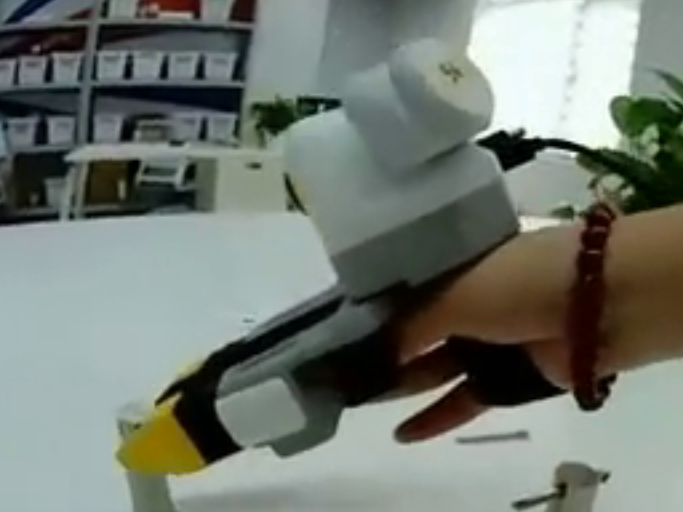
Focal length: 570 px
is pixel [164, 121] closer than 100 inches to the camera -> no
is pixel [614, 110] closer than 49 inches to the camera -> yes
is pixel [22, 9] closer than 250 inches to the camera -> yes
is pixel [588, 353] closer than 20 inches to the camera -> yes
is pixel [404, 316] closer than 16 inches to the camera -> yes
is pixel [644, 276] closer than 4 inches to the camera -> no
